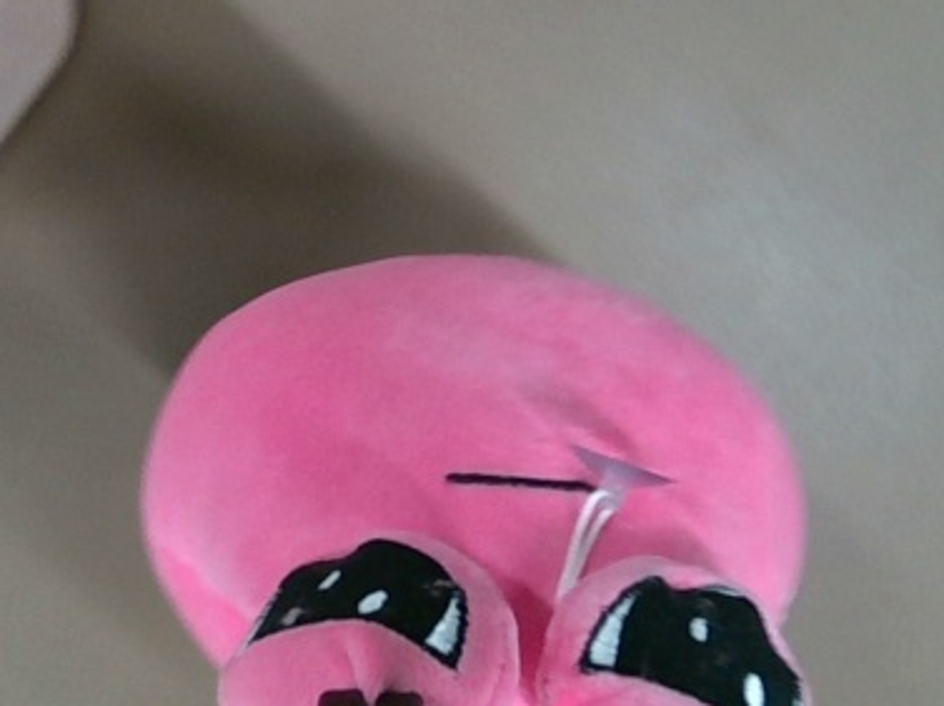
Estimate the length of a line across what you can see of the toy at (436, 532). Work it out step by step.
Physical size ≈ 15.1 cm
Edges: (144, 478), (792, 598)
Apparent size = √((792 − 144)² + (598 − 478)²) = 659 px
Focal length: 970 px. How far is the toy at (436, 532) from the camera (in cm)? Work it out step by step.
Distance = focal length × physical size / apparent size = 970 × 15.1 / 659 = 22.2 cm
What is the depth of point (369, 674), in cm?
15.7
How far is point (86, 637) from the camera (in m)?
0.560
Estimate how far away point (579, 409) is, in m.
0.211
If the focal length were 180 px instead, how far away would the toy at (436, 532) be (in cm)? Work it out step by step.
Distance = focal length × physical size / apparent size = 180 × 15.1 / 659 = 4.1 cm
